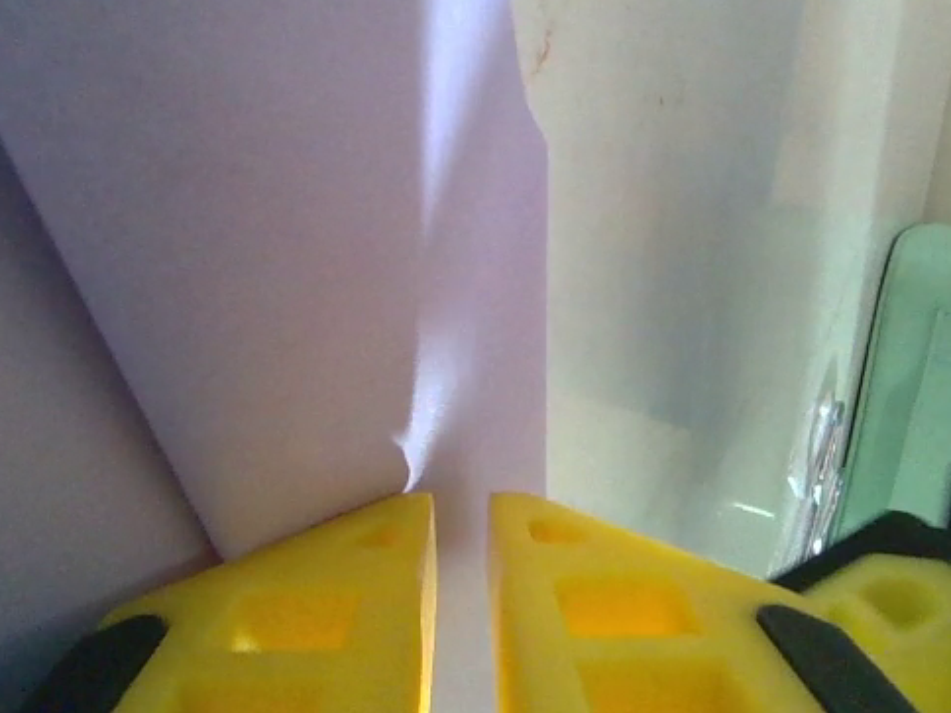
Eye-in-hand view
Input: Looking at the image, does the paper seen at <268, 148> sit to the right of the end effector?
Options: No | Yes
Output: No
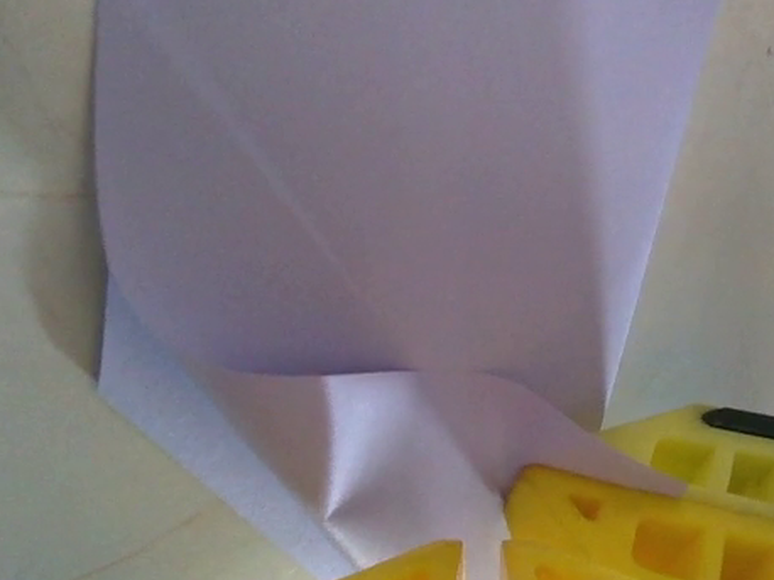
Input: Looking at the image, does the paper seen at <403, 176> sit to the right of the end effector?
Options: Yes | No
Output: No
